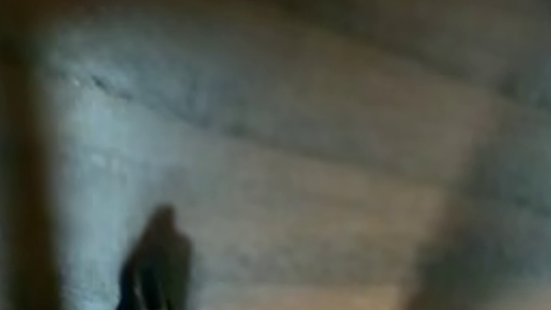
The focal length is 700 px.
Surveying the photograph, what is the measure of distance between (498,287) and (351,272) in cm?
1.9

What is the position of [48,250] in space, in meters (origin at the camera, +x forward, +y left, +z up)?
(0.070, 0.024, -0.010)

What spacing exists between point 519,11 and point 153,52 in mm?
29

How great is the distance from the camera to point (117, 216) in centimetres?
6.8

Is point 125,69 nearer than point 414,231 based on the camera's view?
Yes

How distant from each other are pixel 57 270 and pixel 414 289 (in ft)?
0.136

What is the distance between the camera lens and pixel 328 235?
0.244 feet

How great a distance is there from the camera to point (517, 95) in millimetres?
64

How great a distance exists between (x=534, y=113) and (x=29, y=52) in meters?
0.044

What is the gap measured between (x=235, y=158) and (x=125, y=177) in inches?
0.41

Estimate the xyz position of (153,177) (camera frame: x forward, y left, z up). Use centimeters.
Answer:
(6.4, 1.1, -0.2)

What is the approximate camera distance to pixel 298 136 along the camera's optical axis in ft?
0.208

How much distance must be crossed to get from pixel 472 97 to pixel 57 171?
37 millimetres

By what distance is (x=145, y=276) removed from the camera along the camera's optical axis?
73 millimetres

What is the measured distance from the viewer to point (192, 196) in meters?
0.067

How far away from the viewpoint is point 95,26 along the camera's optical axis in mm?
52

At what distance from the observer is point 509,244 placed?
0.080 meters

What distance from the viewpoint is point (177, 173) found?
64mm

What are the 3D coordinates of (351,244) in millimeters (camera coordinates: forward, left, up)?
(76, -8, -10)

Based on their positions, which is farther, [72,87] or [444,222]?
[444,222]
